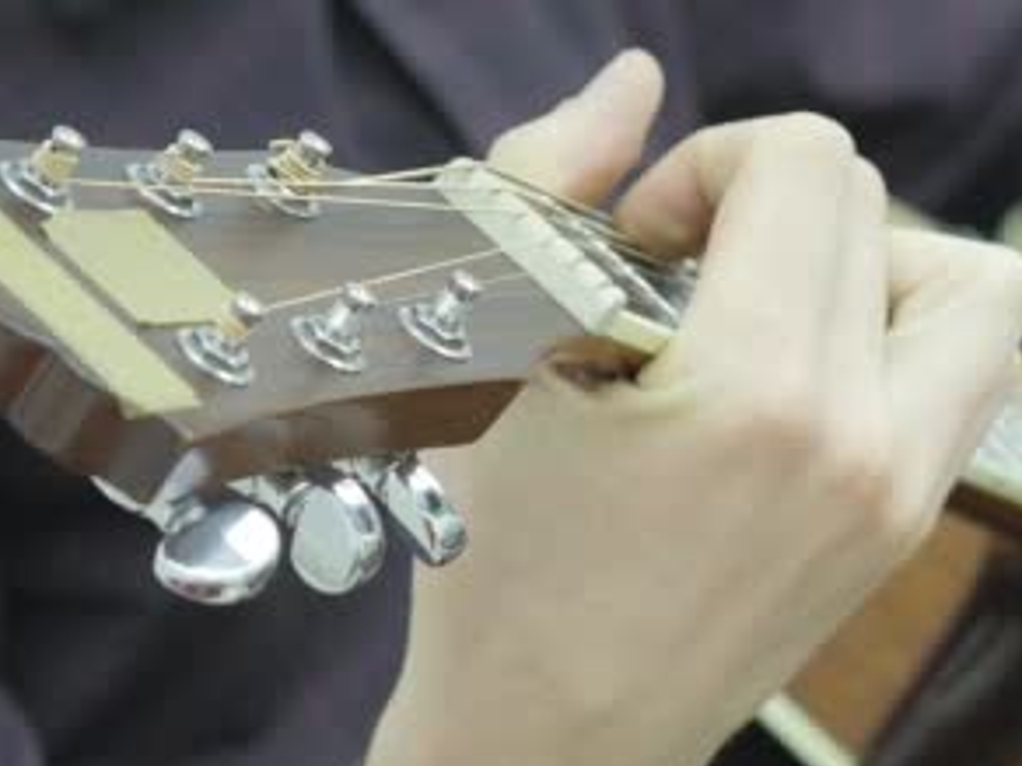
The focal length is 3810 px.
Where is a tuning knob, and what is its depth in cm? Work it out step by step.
Location: (323, 529)
Opposite edges: (260, 477), (376, 575)
Size in the image = √((376 - 260)² + (575 - 477)²) = 152 px
Real size ≈ 3.2 cm
Distance from the camera = focal length · real size / size in the image = 3810 · 3.2 / 152 = 80.2 cm
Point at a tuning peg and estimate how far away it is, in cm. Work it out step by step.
Location: (208, 547)
Opposite edges: (99, 487), (271, 571)
Size in the image = √((271 - 99)² + (571 - 487)²) = 191 px
Real size ≈ 3.8 cm
Distance from the camera = focal length · real size / size in the image = 3810 · 3.8 / 191 = 75.8 cm
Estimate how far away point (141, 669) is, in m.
1.132
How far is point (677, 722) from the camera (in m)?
0.940
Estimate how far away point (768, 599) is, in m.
0.918
